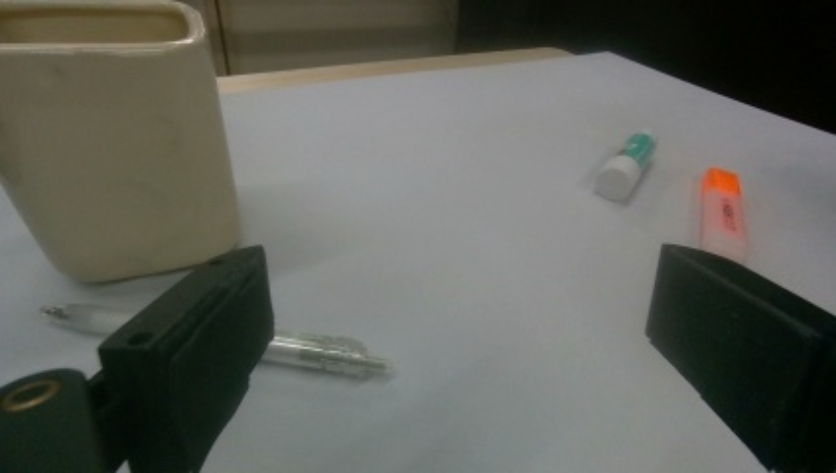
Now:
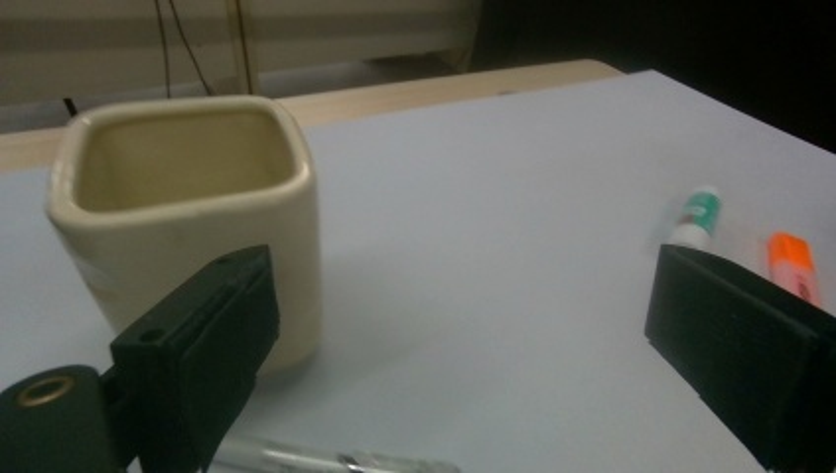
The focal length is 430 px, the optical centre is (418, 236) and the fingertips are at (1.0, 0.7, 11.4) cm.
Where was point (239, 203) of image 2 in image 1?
[122, 49]
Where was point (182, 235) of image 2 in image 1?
[63, 77]
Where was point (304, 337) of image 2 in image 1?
[217, 232]
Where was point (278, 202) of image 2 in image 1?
[164, 51]
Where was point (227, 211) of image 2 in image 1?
[110, 55]
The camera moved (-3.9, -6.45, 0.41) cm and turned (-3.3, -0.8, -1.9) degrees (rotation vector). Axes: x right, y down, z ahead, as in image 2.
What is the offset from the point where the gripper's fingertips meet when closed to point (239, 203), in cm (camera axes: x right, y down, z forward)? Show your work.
Same point in image 1: (122, 49)
Lens distortion: small
Corrected for the turn = (122, 49) rotated by (3.3, 0.8, 1.9) degrees = (130, 11)
Parallax in y = 11 - 203 = -192 px
Pixels from centre = 11 - 236 = -225 px
Depth = (focal length · move down - pixels from centre · move ahead) / parallax = (430 · (-6.45) - (-225) · 0.41) / (-192) = (-2773.5 - (-92.25)) / (-192) = -2681.25 / (-192) = 14.0 cm
Right of the camera = (x - centre x) · depth / focal length = (239 - 418) · 14.0 / 430 = -5.8 cm
Down from the camera = (y - centre y) · depth / focal length = (203 - 236) · 14.0 / 430 = -1.1 cm
Offset = (right, down, depth) - fingertips = (-5.8, -1.1, 14.0) - (1.0, 0.7, 11.4) = (-6.8, -1.8, 2.6) cm
If I closed now, would that point be between the fingertips? no
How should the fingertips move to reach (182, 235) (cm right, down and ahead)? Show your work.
Same point in image 1: (63, 77)
Lens distortion: small
Corrected for the turn = (63, 77) rotated by (3.3, 0.8, 1.9) degrees = (71, 38)
Parallax in y = 38 - 235 = -197 px
Pixels from centre = 38 - 236 = -198 px
Depth = (focal length · move down - pixels from centre · move ahead) / parallax = (430 · (-6.45) - (-198) · 0.41) / (-197) = (-2773.5 - (-81.18)) / (-197) = -2692.32 / (-197) = 13.7 cm
Right of the camera = (x - centre x) · depth / focal length = (182 - 418) · 13.7 / 430 = -7.5 cm
Down from the camera = (y - centre y) · depth / focal length = (235 - 236) · 13.7 / 430 = 0.0 cm
Offset = (right, down, depth) - fingertips = (-7.5, 0.0, 13.7) - (1.0, 0.7, 11.4) = (-8.5, -0.7, 2.3) cm
If I closed now, would that point be between the fingertips? no
